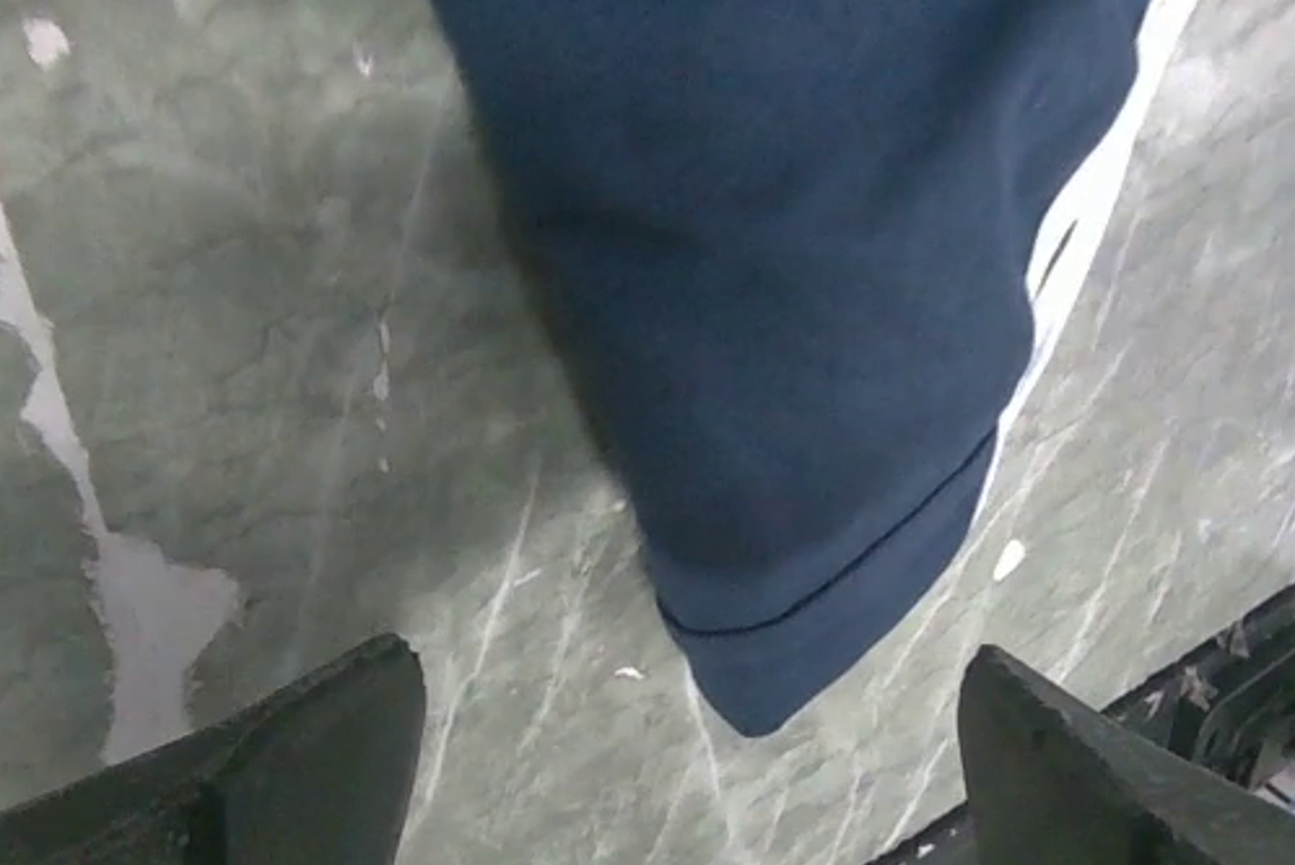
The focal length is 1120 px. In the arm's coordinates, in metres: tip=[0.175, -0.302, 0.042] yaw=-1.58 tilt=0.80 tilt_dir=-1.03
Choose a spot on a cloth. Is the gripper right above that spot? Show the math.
Cloth: at (800, 84)
Spot straight below the gripper: (552, 563)
Error right in the picture ≈ 0.029 m
Error up in the picture ≈ 0.068 m
Picture right, in the arm's axes = (cos(yaw), sin(yaw)) = (cos(-1.58), sin(-1.58)) = (-0.009, -1.000)
Picture up, in the arm's axes = (-sin(yaw), cos(yaw)) = (1.000, -0.009)
Move = error right × picture right + error up × picture up = 0.029 × (-0.009, -1.000) + 0.068 × (1.000, -0.009) = (0.068, -0.030) m
Goal = tip + move = (0.175, -0.302) + (0.068, -0.030) = (0.243, -0.332) m
Distance to move = √(0.068² + (-0.030)²) = 0.074 m
Lined up (within 0.02 m)? 0.074 ≥ 0.02, so no
